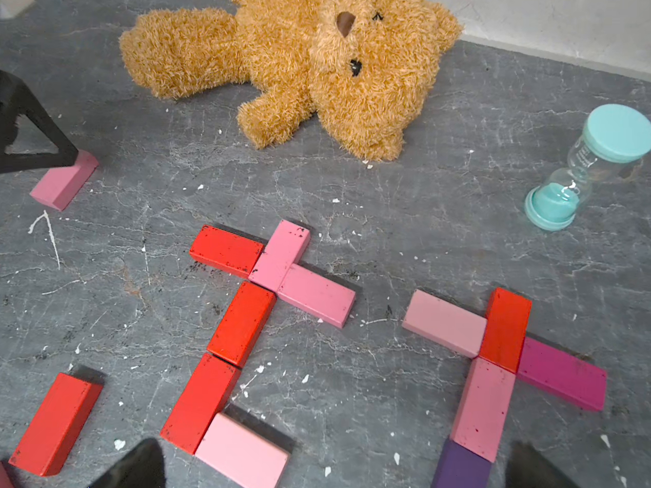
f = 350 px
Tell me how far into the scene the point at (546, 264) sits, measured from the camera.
297 millimetres or so.

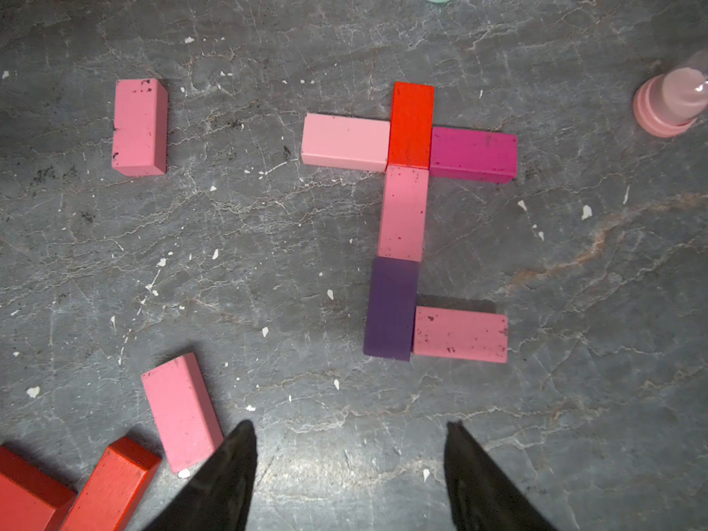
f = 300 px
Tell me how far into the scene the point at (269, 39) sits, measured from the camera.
231 millimetres or so.

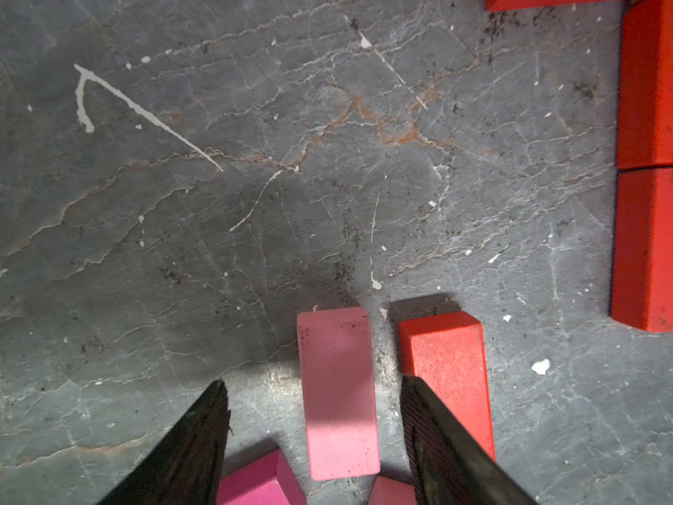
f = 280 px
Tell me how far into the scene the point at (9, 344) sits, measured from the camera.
111 millimetres or so.

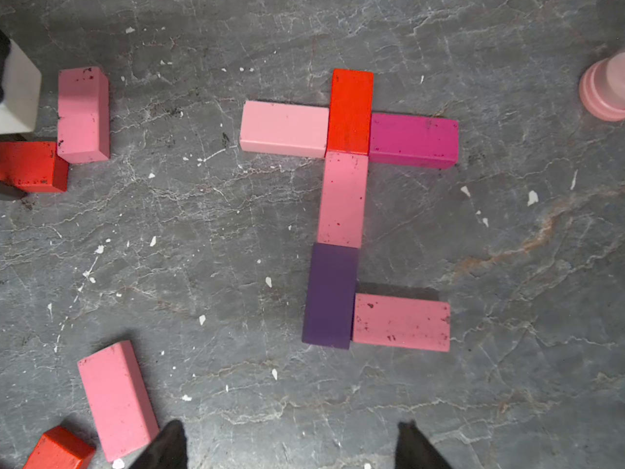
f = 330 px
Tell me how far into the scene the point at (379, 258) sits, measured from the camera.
229 millimetres or so.

